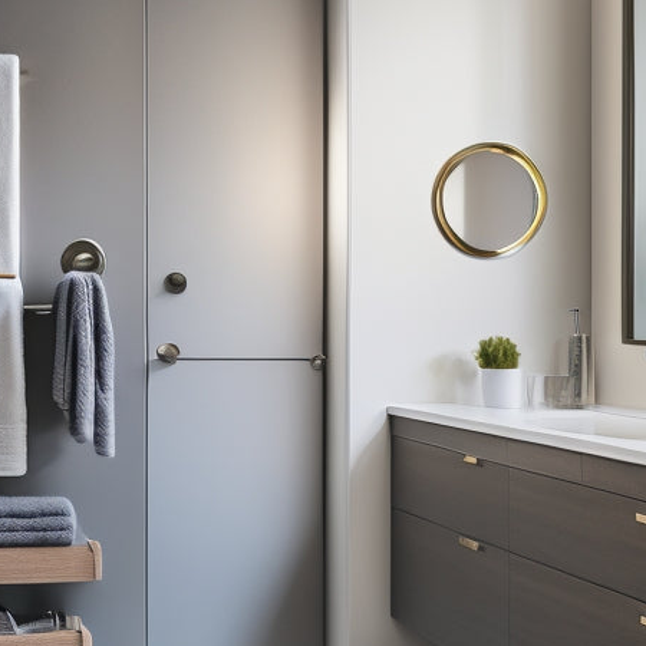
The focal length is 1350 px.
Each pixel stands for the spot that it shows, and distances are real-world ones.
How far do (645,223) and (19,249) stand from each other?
1.63 metres

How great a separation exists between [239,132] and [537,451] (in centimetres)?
140

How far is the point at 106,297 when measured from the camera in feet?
11.9

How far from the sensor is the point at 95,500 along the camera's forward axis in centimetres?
367

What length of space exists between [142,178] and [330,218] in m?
0.53

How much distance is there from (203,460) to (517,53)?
140 centimetres

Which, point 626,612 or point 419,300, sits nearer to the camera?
point 626,612

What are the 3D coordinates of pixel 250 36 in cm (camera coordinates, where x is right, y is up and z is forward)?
(-20, 79, 373)

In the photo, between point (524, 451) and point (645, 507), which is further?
point (524, 451)

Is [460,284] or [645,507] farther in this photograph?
[460,284]

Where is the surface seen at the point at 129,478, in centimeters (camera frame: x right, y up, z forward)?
(-53, -42, 368)

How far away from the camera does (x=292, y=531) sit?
148 inches

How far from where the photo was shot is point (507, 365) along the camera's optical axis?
351 cm

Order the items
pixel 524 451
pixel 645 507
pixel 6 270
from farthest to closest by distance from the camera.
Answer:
1. pixel 6 270
2. pixel 524 451
3. pixel 645 507

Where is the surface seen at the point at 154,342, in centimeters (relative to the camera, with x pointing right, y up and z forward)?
(-46, -5, 369)

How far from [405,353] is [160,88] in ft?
3.24

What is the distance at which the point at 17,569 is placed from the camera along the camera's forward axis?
3.47 m

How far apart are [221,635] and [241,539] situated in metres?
0.27

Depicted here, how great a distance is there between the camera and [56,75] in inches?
144

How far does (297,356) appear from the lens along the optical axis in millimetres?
3753

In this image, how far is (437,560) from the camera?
329 centimetres

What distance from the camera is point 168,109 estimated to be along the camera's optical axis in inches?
145

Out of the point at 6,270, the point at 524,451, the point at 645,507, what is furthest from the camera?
the point at 6,270
